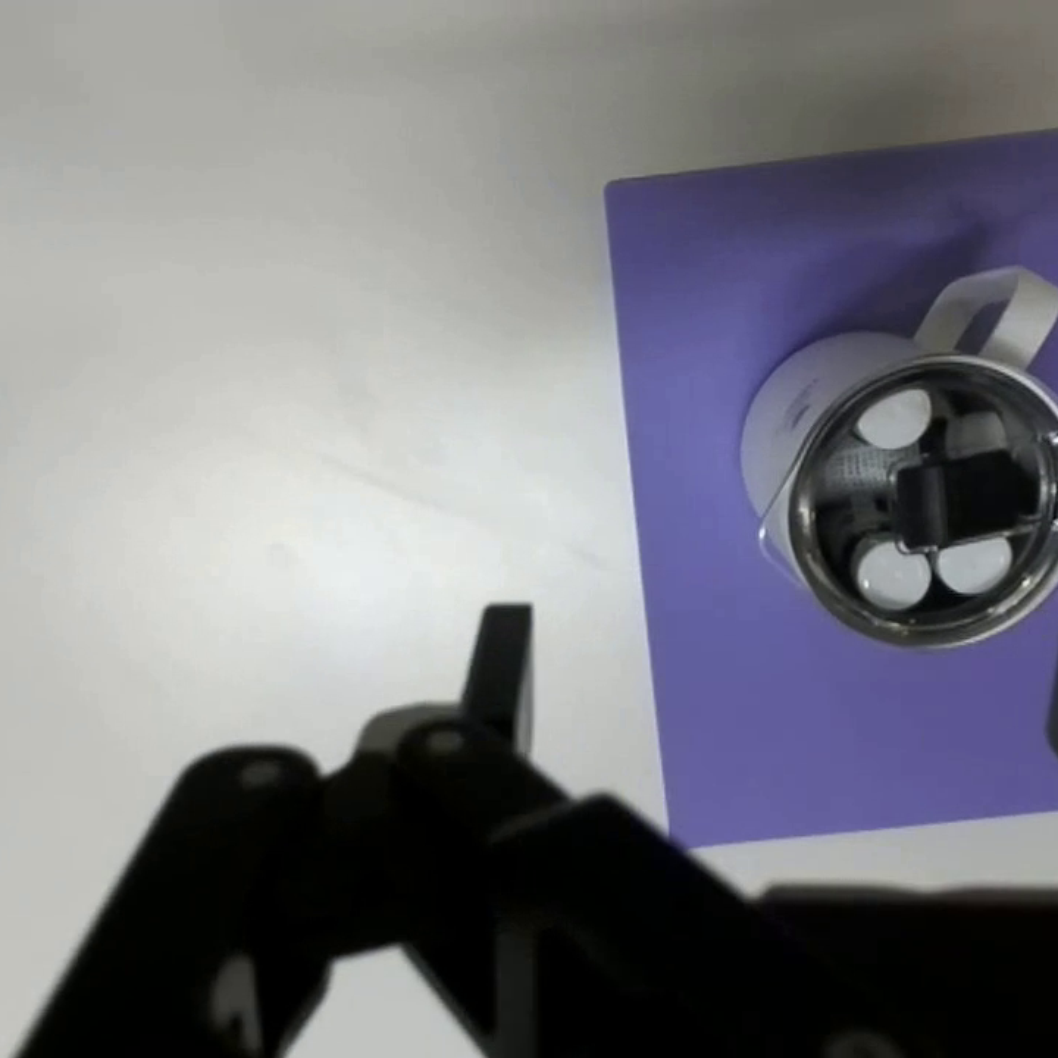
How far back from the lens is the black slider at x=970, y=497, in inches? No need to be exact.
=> Depth: 12in.
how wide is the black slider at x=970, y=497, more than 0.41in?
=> yes
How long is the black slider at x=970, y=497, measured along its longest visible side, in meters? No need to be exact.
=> My estimate is 0.04m.
